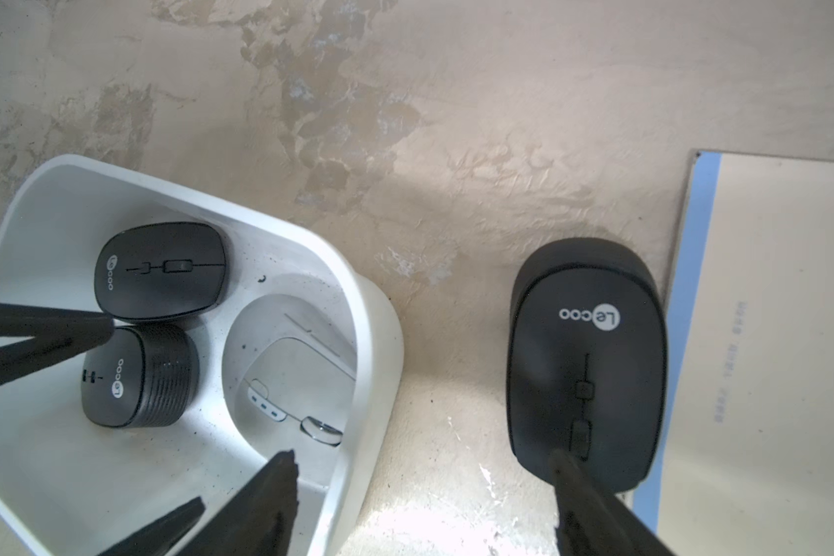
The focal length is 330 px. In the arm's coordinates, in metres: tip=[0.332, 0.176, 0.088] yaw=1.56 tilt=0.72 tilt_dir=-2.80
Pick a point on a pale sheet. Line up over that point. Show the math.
Pale sheet: pixel (802, 351)
Going straight down, the gripper lands at: (469, 426)
Gap right in the image ≈ 0.131 m
Gap up in the image ≈ 0.034 m
Image right, in the arm's axes = (cos(yaw), sin(yaw)) = (cos(1.56), sin(1.56)) = (0.011, 1.000)
Image up, in the arm's axes = (-sin(yaw), cos(yaw)) = (-1.000, 0.011)
Move = gap right × image right + gap up × image up = 0.131 × (0.011, 1.000) + 0.034 × (-1.000, 0.011) = (-0.033, 0.131) m
Goal = tip + move = (0.332, 0.176) + (-0.033, 0.131) = (0.299, 0.307) m
Length of the move = √((-0.033)² + 0.131²) = 0.135 m
Lined up before the move (within 0.02 m)? 0.135 ≥ 0.02, so no
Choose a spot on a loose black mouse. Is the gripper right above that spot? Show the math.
Loose black mouse: pixel (587, 366)
Going straight down, the gripper lands at: (469, 426)
Gap right in the image ≈ 0.051 m
Gap up in the image ≈ 0.029 m
Image right, in the arm's axes = (cos(yaw), sin(yaw)) = (cos(1.56), sin(1.56)) = (0.011, 1.000)
Image up, in the arm's axes = (-sin(yaw), cos(yaw)) = (-1.000, 0.011)
Move = gap right × image right + gap up × image up = 0.051 × (0.011, 1.000) + 0.029 × (-1.000, 0.011) = (-0.028, 0.051) m
Goal = tip + move = (0.332, 0.176) + (-0.028, 0.051) = (0.304, 0.227) m
Length of the move = √((-0.028)² + 0.051²) = 0.058 m
Lined up (within 0.02 m)? 0.058 ≥ 0.02, so no
